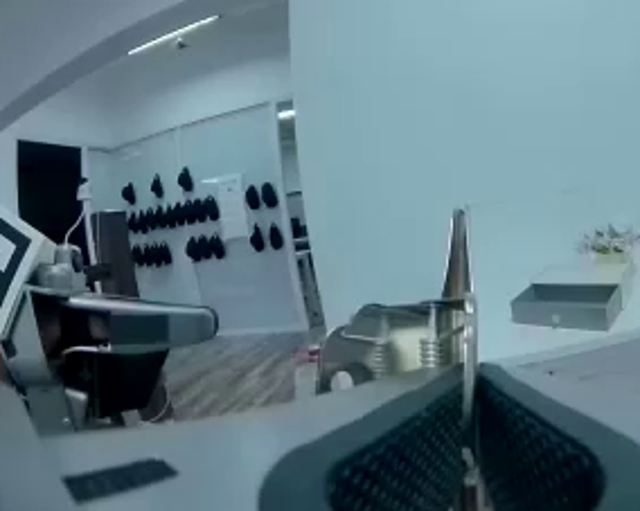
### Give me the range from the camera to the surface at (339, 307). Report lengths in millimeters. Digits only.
1397

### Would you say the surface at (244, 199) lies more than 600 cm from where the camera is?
no

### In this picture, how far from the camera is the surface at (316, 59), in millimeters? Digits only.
1289

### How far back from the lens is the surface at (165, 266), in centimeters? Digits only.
444.9

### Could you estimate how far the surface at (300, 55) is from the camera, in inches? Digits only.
51.7

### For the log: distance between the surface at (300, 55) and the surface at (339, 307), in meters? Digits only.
1.023

